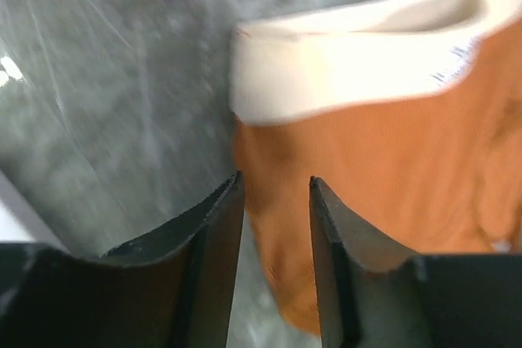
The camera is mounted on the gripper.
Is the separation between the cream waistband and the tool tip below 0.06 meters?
No.
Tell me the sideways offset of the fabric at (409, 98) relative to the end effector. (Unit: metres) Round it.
0.07 meters right.
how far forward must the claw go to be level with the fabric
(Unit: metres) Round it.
0.07 meters.
